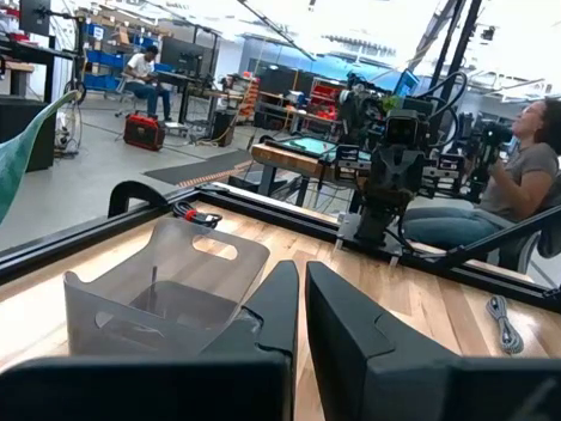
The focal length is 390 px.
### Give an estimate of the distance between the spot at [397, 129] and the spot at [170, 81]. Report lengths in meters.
Close to 4.946 meters.

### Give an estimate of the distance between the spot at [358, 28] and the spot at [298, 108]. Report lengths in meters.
Close to 1.212 meters.

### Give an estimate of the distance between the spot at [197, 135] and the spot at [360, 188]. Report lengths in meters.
Close to 4.863 meters.

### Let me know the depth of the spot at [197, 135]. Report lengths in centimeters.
I'd estimate 531.4 centimeters.

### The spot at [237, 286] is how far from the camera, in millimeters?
479 millimeters from the camera.

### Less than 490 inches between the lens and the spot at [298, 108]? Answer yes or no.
yes

